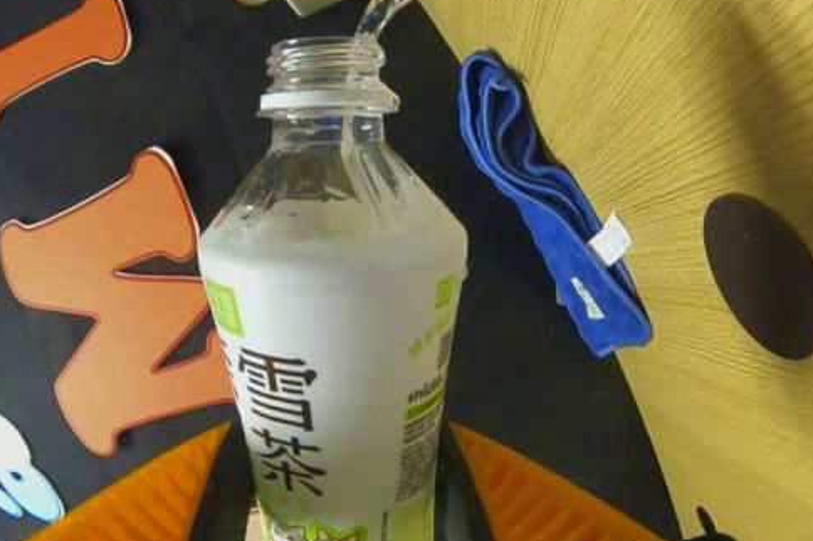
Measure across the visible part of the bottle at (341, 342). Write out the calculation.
Physical size ≈ 4.5 cm
Opposite edges: (229, 366), (454, 320)
Apparent size = √((454 - 229)² + (366 - 320)²) = 230 px
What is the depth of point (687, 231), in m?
0.260
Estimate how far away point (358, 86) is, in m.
0.101
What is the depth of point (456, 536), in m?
0.093
